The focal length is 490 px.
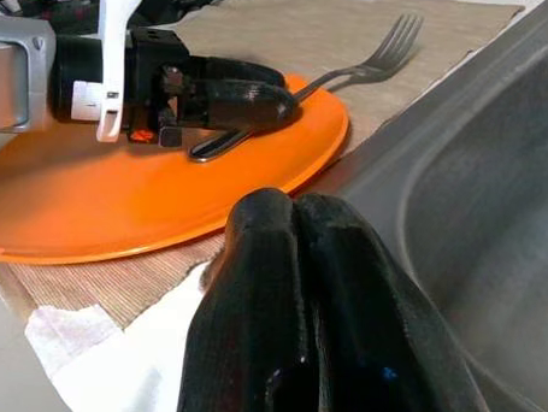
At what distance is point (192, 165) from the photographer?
0.935 feet

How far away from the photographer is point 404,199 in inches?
9.58

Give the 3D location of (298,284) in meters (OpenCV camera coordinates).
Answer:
(0.003, 0.011, 0.069)

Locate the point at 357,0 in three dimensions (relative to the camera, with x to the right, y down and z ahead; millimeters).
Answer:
(86, -214, 487)

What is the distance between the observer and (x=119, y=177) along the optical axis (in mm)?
288

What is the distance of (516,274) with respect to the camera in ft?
1.285

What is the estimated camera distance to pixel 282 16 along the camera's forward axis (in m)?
0.492

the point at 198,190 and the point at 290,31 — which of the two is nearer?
the point at 198,190

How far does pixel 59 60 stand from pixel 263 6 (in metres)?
0.343

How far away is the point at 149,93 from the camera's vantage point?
0.254 meters

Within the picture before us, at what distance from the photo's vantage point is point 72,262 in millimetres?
222

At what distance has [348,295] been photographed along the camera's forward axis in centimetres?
6.8

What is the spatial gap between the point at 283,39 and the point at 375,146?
8.20 inches

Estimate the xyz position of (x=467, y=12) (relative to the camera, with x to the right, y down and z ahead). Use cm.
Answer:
(16.6, -16.6, 40.6)

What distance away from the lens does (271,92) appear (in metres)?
0.282

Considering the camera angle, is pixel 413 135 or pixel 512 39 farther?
pixel 512 39

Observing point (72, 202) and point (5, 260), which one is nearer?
point (5, 260)

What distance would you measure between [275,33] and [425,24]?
0.139 m

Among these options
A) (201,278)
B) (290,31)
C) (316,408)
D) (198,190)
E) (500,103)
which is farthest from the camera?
(290,31)

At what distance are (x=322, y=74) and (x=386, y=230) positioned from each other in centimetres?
17.7

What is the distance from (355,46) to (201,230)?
24.4cm

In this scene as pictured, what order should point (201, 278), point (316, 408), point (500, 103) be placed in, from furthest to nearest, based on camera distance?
point (500, 103) → point (201, 278) → point (316, 408)

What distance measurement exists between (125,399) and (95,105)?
0.148 m
